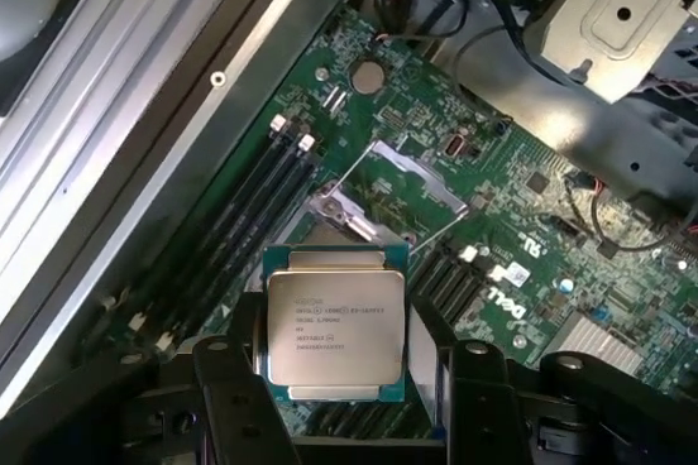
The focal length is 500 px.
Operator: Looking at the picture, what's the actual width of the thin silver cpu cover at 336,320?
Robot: about 3.7 centimeters
